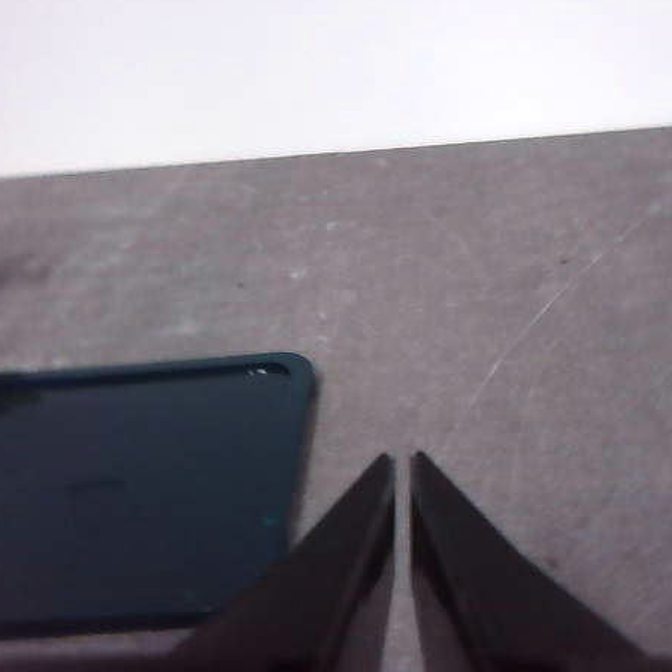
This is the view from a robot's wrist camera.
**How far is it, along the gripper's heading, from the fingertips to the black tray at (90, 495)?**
14.6 centimetres.

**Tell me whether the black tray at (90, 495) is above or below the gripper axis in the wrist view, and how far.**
Down 11.2 centimetres.

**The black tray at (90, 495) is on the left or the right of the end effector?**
Left.

